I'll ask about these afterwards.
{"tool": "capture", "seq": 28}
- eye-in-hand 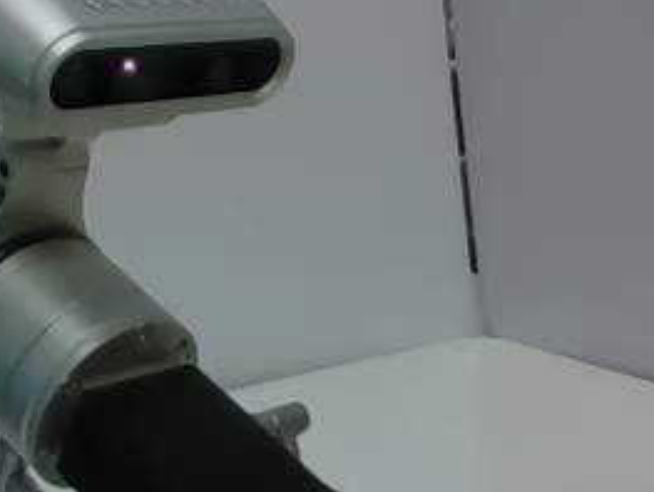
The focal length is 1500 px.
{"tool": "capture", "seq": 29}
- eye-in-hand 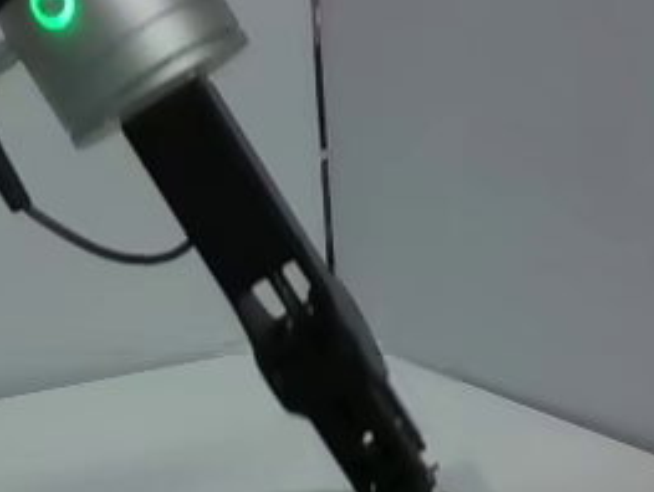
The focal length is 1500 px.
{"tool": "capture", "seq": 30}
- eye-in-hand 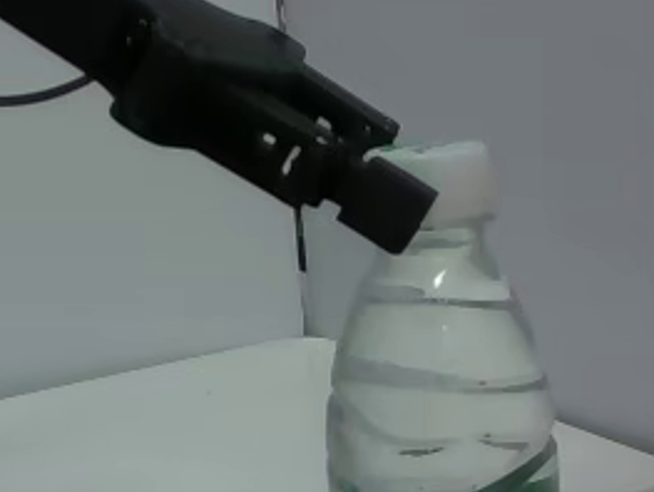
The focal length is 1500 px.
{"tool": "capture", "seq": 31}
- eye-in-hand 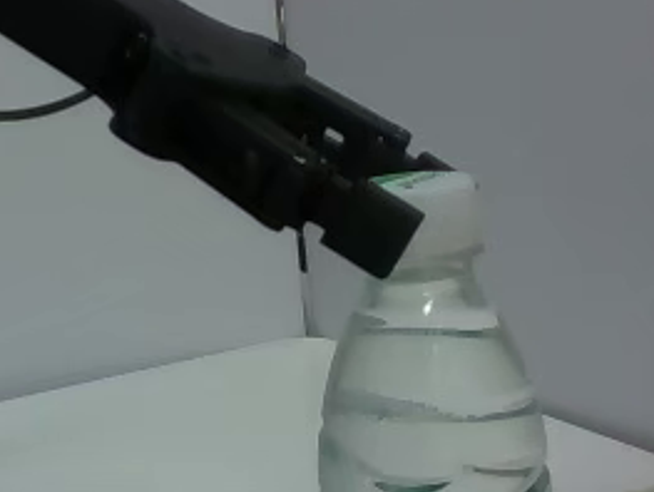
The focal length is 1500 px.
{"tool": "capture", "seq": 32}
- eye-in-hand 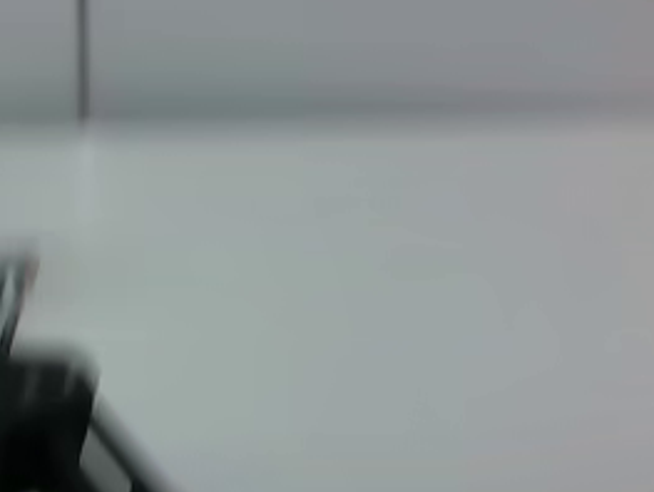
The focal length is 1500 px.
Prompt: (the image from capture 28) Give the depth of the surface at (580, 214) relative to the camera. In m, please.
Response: 0.860

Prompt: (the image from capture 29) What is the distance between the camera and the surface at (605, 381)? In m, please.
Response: 0.733

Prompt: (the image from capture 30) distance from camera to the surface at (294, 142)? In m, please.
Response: 0.380

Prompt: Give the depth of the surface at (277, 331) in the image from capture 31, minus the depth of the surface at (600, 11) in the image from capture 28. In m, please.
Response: 0.145

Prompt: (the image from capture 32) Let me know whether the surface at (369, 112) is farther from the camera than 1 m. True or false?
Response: false

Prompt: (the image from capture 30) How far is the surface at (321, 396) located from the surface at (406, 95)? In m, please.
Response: 0.169

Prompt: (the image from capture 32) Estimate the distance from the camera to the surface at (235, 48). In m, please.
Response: 0.812

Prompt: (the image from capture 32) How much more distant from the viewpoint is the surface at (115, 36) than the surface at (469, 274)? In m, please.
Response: 0.120

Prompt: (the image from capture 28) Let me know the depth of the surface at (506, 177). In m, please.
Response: 0.922

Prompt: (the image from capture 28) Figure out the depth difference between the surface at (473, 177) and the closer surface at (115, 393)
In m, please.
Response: 0.567

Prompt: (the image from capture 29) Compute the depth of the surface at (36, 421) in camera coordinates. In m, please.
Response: 0.817

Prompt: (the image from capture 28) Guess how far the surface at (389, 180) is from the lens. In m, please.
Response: 0.945

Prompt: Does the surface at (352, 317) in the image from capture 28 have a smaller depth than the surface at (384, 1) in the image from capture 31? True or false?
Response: false

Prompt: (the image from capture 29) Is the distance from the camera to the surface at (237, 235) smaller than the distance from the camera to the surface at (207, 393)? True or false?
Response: true

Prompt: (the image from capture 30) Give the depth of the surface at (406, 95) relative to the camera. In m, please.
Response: 0.816

